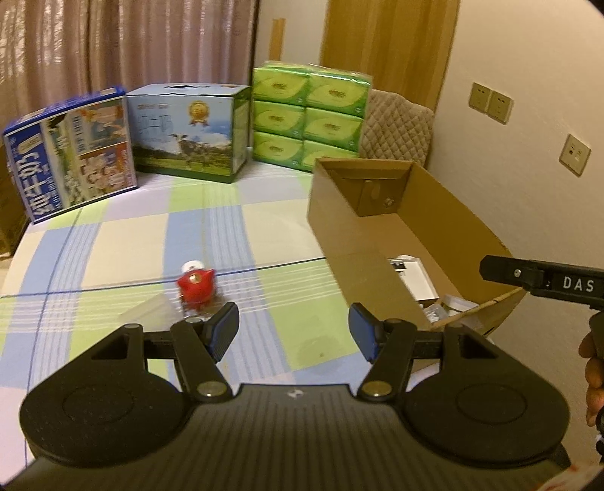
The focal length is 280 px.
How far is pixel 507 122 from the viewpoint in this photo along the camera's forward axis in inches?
24.66

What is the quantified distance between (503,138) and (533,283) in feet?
2.611

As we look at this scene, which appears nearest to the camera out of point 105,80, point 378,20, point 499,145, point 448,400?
point 448,400

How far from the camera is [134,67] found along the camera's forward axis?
3.514ft

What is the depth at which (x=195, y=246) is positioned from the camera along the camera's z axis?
0.454m

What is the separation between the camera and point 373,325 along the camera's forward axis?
0.353 feet

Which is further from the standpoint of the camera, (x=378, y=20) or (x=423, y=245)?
(x=378, y=20)

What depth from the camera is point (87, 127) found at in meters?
0.403

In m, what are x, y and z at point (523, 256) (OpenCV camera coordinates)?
(0.705, 0.052, 0.659)

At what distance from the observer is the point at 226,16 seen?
1088mm

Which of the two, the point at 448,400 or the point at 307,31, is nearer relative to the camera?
the point at 448,400

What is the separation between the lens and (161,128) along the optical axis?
534mm

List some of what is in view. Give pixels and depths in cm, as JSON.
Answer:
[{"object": "checked tablecloth", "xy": [264, 226], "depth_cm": 51.1}]

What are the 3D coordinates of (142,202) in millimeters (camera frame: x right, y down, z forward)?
(-317, -77, 524)

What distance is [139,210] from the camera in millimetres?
505

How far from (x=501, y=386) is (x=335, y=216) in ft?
1.168

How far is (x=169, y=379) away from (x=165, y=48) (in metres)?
1.454

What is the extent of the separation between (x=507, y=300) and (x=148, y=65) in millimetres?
1640
